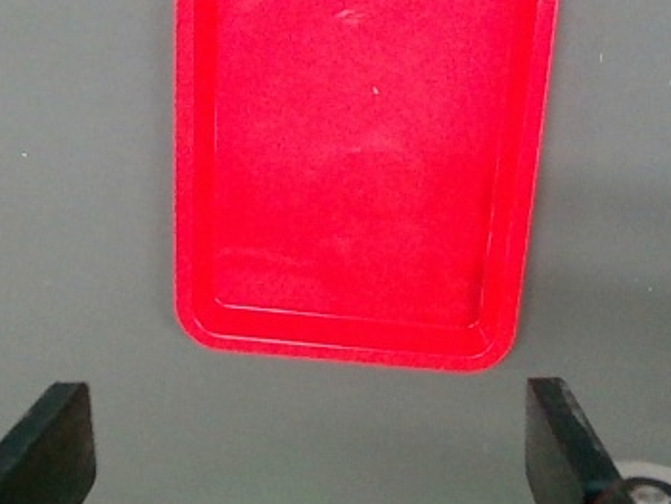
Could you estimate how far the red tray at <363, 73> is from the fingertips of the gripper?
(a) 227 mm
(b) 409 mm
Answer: (b) 409 mm
